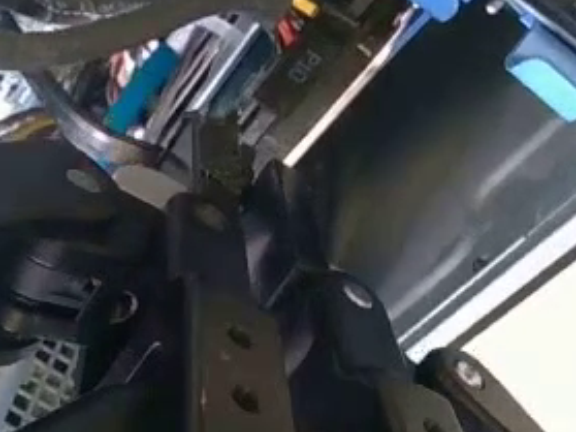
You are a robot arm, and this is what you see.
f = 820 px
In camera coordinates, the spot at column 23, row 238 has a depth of 9.7 cm.
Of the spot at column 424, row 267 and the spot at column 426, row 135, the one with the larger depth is the spot at column 426, row 135.
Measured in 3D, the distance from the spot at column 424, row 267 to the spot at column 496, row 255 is 2.9 cm.
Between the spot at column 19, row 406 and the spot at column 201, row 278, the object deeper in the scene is the spot at column 19, row 406.
